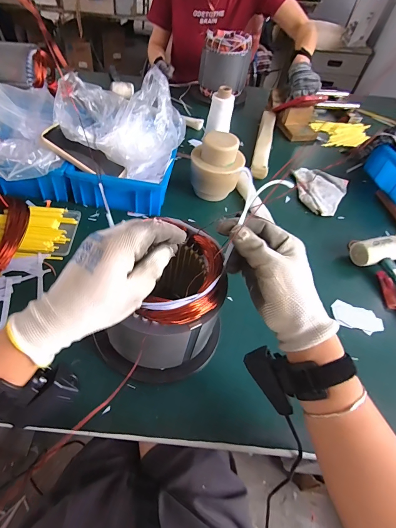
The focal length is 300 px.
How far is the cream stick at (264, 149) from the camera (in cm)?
82.6
